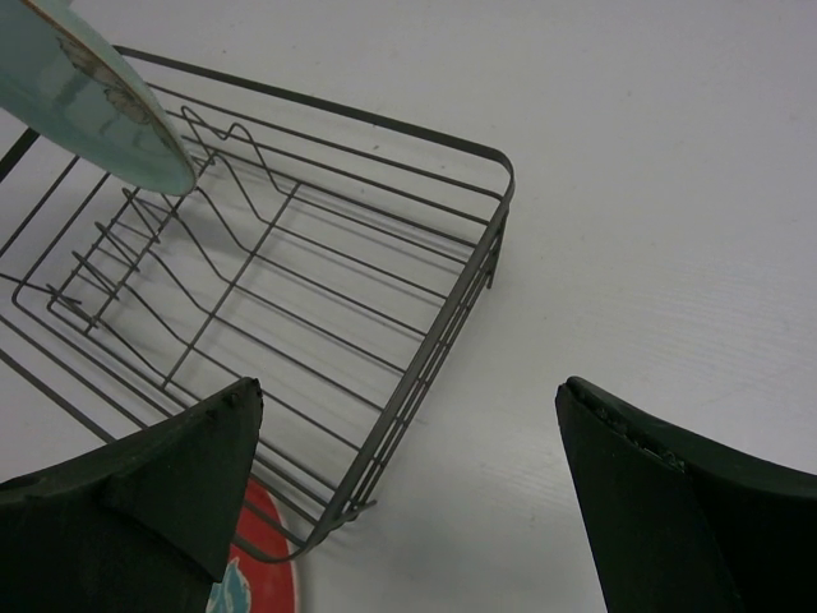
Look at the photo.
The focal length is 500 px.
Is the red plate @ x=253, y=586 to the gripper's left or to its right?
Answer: left
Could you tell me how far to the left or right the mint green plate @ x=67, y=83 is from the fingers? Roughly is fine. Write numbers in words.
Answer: left one hundred seventy-nine millimetres
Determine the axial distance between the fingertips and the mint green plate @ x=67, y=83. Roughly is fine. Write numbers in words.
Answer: one hundred eighty-three millimetres
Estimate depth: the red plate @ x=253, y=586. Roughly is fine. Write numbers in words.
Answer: three hundred twenty-three millimetres
